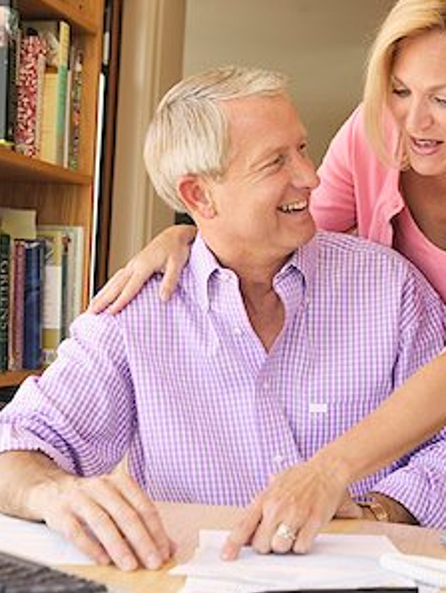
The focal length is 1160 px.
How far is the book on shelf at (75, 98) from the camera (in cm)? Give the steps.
Edge pixels: (76, 42), (72, 168)
Physical span ≈ 31.6 cm
Apparent span = √((76 − 72)² + (168 − 42)²) = 126 px
Distance = focal length × physical span ÷ apparent span = 1160 × 31.6 ÷ 126 = 290.9 cm
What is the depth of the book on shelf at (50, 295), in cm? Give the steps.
Edge pixels: (48, 226), (51, 360)
Physical span ≈ 33.4 cm
Apparent span = √((51 − 48)² + (360 − 226)²) = 134 px
Distance = focal length × physical span ÷ apparent span = 1160 × 33.4 ÷ 134 = 289.1 cm
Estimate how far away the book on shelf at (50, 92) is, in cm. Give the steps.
Edge pixels: (50, 20), (56, 164)
Physical span ≈ 34.7 cm
Apparent span = √((56 − 50)² + (164 − 20)²) = 144 px
Distance = focal length × physical span ÷ apparent span = 1160 × 34.7 ÷ 144 = 279.5 cm
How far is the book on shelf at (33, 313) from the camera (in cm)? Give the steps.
Edge pixels: (33, 241), (32, 369)
Physical span ≈ 31.3 cm
Apparent span = √((33 − 32)² + (369 − 241)²) = 128 px
Distance = focal length × physical span ÷ apparent span = 1160 × 31.3 ÷ 128 = 283.7 cm
